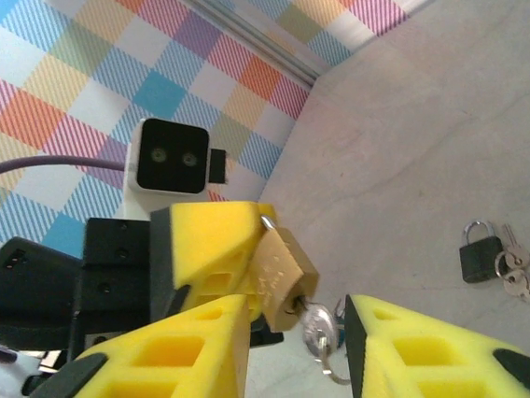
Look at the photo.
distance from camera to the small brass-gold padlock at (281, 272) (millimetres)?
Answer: 113
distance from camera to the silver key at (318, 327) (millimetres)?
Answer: 104
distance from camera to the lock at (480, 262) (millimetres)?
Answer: 272
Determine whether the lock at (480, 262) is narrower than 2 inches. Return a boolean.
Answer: true
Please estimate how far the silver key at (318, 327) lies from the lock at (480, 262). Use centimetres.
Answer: 21.5
